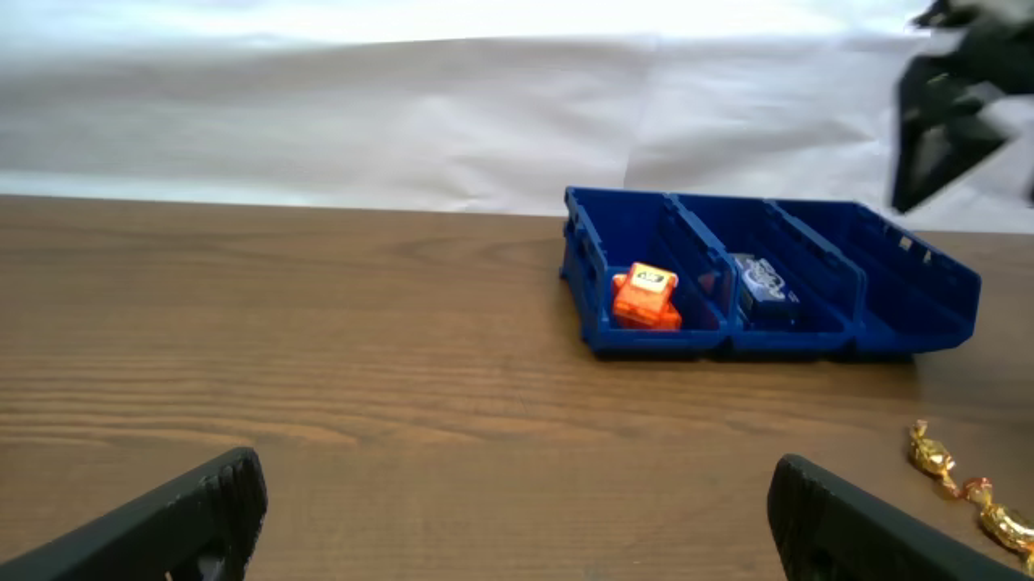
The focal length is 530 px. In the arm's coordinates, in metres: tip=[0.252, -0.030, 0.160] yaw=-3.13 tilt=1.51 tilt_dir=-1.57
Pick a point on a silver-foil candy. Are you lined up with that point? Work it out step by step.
Silver-foil candy: pixel (760, 281)
Going straight down, the gripper lands: below the picture
Gap right in the picture: about 0.202 m
Gap up in the picture: about 0.324 m
Picture right, in the arm's axes = (cos(yaw), sin(yaw)) = (cos(-3.13), sin(-3.13)) = (-1.000, -0.012)
Picture up, in the arm's axes = (-sin(yaw), cos(yaw)) = (0.012, -1.000)
Move = gap right * picture right + gap up * picture up = 0.202 * (-1.000, -0.012) + 0.324 * (0.012, -1.000) = (-0.198, -0.326) m
Target = tip + move = (0.252, -0.030) + (-0.198, -0.326) = (0.054, -0.356) m
Length of the move = sqrt((-0.198)^2 + (-0.326)^2) = 0.381 m
Lined up (within 0.02 m)? 0.381 >= 0.02, so no
